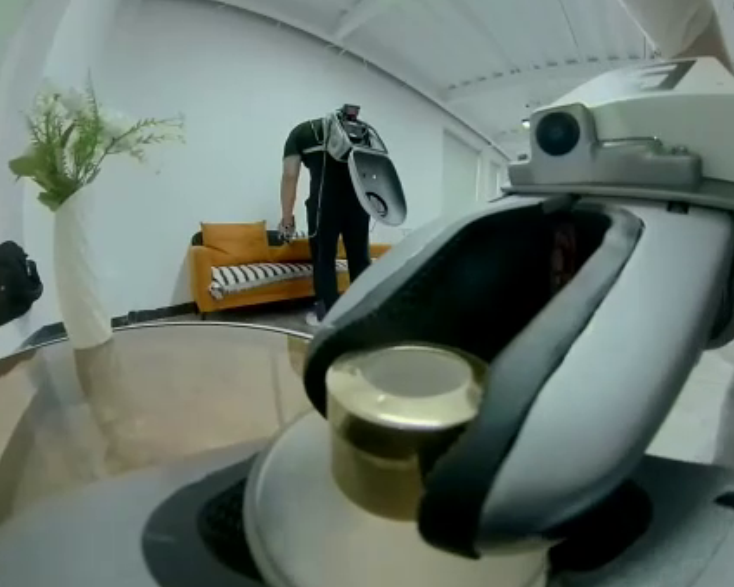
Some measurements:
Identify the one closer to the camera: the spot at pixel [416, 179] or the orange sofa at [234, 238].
orange sofa at [234, 238]
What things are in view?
A gripper, a gold cylindrical object, a vase of flowers, a table, a sofa with cushions and a person are in view.
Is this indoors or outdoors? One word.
Indoors
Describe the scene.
A grey and black gripper is closed around a shiny gold cylindrical object in the foreground. Behind it are a glossy table and a white vase of flowers. Further back, a person wearing dark clothes and a backpack-like device stands near an orange sofa against a white wall.
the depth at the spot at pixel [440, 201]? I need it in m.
4.04
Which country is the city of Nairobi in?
Kenya
